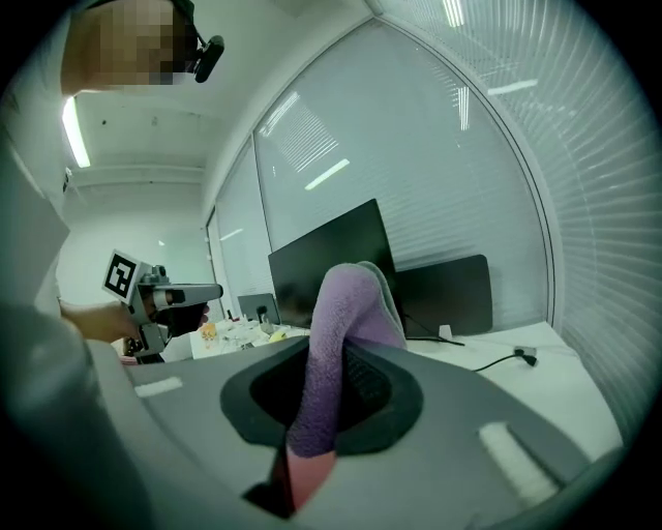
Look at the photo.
Question: Can you estimate how far the spot at (x=430, y=166) is from the cloth located at (x=335, y=341)?
Answer: 61.1 centimetres

Question: Can you estimate how far the spot at (x=213, y=227) is from the spot at (x=404, y=218)?
Answer: 291.6 centimetres

Question: Can you estimate how far the spot at (x=279, y=215) is from the spot at (x=226, y=193)?
Answer: 126.5 centimetres

Question: Can you estimate how far the spot at (x=294, y=160) is from the spot at (x=351, y=252)?
Answer: 72.9 centimetres

Question: Distance of the spot at (x=430, y=166) from the lens?
Answer: 43.1 centimetres

Question: Out of the spot at (x=279, y=215) and the cloth located at (x=335, y=341), which is closer in?
Answer: the cloth located at (x=335, y=341)

